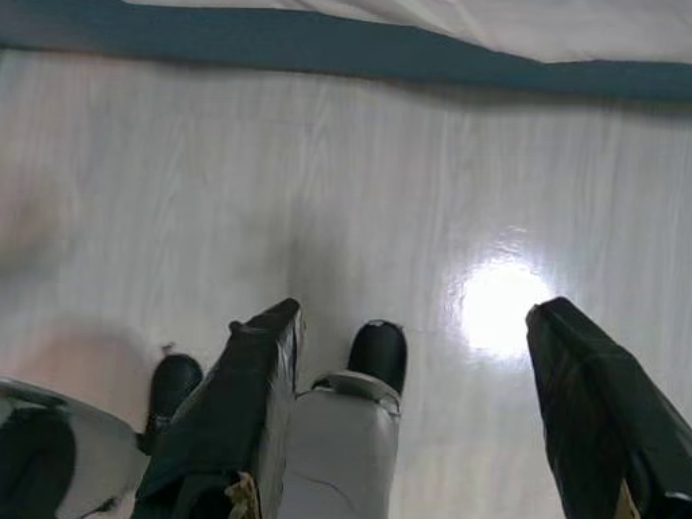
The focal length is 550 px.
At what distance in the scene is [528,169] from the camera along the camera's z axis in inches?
25.42

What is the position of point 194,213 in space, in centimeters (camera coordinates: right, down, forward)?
(-18.8, -5.8, 68.4)

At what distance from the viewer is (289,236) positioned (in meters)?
0.670

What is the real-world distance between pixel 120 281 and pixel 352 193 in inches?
12.14

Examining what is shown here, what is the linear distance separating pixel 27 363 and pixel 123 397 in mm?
131

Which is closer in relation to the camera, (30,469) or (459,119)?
(30,469)

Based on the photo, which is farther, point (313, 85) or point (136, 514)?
point (313, 85)

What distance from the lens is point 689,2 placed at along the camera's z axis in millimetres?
361

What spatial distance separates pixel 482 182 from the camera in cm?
65.1

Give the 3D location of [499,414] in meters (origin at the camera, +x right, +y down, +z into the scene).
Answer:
(0.178, 0.179, 0.629)

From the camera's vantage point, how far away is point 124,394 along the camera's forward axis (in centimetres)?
67.6

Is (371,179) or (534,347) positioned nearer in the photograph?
(534,347)

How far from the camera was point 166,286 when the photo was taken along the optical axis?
68.1 centimetres

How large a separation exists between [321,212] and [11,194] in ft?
1.329

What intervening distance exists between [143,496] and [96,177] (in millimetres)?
714

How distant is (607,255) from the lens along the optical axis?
0.631m

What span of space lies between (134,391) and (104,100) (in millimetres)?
372

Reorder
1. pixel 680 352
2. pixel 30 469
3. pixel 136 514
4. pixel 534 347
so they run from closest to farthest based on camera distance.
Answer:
1. pixel 136 514
2. pixel 534 347
3. pixel 30 469
4. pixel 680 352

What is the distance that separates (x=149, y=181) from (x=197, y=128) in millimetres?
90

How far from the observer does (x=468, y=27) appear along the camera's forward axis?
0.410 m

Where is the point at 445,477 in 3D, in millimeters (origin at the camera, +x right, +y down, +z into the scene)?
(115, 253, 633)

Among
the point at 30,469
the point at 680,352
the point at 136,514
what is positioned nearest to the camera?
the point at 136,514

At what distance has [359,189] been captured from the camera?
2.182 feet
